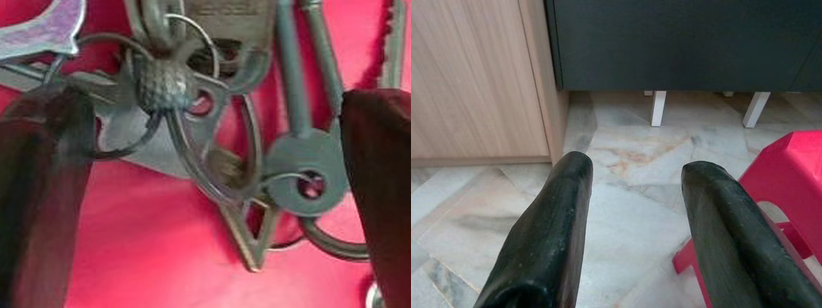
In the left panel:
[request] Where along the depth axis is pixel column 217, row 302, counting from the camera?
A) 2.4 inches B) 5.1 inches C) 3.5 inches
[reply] B
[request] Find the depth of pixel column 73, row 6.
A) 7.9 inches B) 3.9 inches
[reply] B
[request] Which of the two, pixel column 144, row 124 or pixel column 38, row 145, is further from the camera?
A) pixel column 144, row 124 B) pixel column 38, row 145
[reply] A
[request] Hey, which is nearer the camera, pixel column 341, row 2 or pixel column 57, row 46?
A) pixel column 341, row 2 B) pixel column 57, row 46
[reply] B
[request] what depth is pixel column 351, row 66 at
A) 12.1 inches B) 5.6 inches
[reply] B
